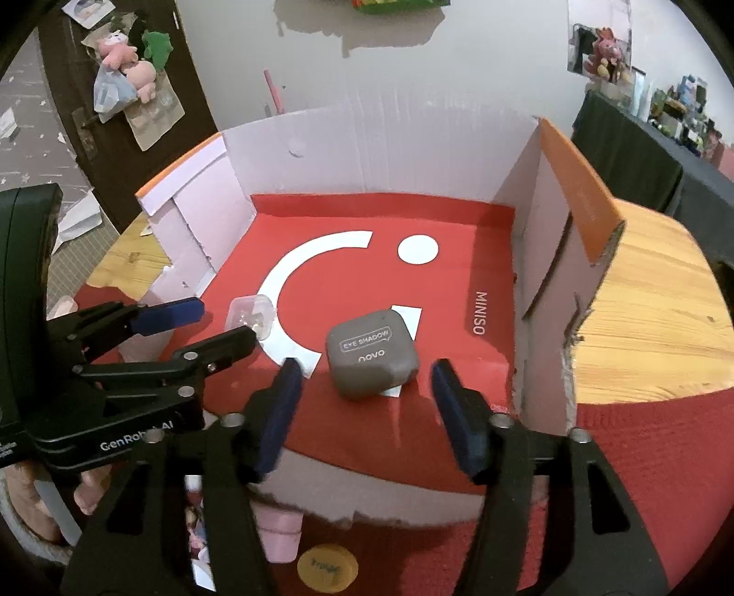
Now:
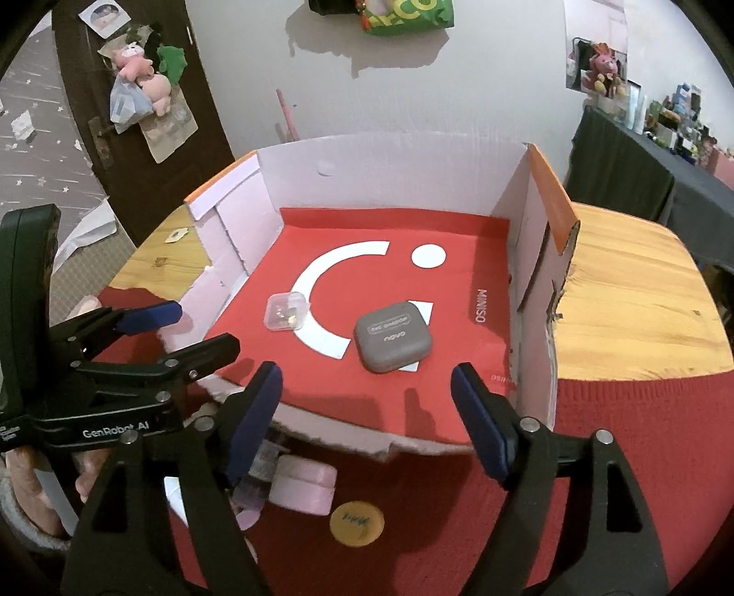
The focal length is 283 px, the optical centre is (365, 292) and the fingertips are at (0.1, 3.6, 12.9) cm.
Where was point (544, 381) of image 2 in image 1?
[553, 407]
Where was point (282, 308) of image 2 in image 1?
[246, 313]
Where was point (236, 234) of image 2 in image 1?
[199, 227]
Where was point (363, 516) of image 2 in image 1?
[333, 564]
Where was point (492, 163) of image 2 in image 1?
[495, 140]
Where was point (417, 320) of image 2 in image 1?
[401, 334]
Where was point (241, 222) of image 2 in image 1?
[205, 214]
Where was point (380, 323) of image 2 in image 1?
[355, 338]
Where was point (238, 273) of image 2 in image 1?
[203, 271]
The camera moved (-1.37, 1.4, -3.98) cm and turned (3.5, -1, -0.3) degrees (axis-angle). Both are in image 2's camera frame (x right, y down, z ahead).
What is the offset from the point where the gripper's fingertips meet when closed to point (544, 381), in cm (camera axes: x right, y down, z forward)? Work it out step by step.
In image 1: (553, 407)
Lens distortion: too large to triangulate
Depth by eye: about 12.3 cm
Right of the camera: about 9.5 cm
Down from the camera: about 4.7 cm
Offset = (right, down, depth) - fingertips = (9.5, 4.7, 12.3) - (0.1, 3.6, 12.9) = (9.4, 1.1, -0.6) cm
Between the fingers? no
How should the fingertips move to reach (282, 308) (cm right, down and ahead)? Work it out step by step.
In image 1: (246, 313)
Lens distortion: too large to triangulate
Depth by eye: about 23.1 cm
Right of the camera: about -7.0 cm
Down from the camera: about 1.3 cm
Offset = (right, down, depth) - fingertips = (-7.0, 1.3, 23.1) - (0.1, 3.6, 12.9) = (-7.1, -2.3, 10.2) cm
Between the fingers? no
